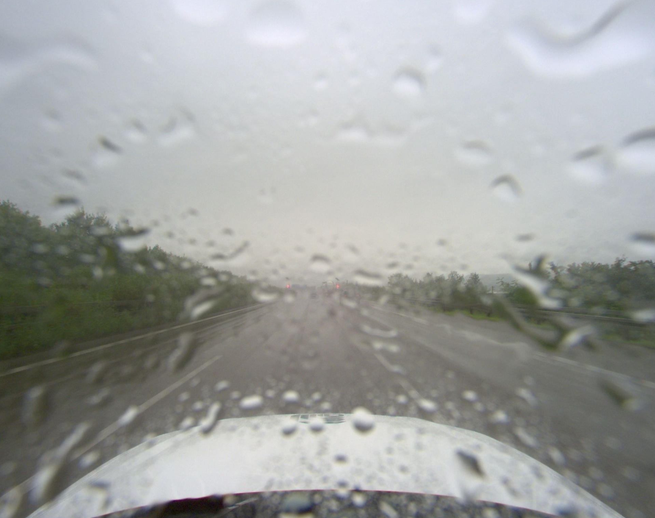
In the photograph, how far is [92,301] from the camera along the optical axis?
1101cm

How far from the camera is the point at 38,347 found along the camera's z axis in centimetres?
763

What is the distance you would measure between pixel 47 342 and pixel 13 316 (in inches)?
37.4

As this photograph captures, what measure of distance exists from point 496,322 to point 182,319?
1517cm

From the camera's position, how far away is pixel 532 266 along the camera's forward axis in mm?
28644

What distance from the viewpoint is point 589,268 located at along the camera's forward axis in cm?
5593

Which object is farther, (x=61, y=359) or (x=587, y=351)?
(x=587, y=351)

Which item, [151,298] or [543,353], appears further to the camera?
[151,298]

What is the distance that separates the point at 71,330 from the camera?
28.8 ft

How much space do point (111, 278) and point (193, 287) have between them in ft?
22.6

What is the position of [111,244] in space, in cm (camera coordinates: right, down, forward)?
(-3068, -178, 4583)

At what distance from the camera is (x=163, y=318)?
14360 mm

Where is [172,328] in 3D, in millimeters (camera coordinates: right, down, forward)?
(-6516, 2886, 13331)

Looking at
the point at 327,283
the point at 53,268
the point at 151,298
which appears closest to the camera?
the point at 151,298

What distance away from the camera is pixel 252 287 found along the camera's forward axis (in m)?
39.8

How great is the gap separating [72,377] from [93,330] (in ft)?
4.88

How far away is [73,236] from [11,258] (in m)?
7.57

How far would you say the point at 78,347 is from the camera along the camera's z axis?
29.3ft

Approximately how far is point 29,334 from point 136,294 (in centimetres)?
558

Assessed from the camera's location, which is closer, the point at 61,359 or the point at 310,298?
the point at 61,359

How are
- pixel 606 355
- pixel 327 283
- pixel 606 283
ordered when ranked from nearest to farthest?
pixel 606 355
pixel 606 283
pixel 327 283

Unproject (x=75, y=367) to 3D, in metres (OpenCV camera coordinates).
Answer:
(-7.16, 3.04, 8.81)

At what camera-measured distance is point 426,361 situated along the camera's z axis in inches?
270
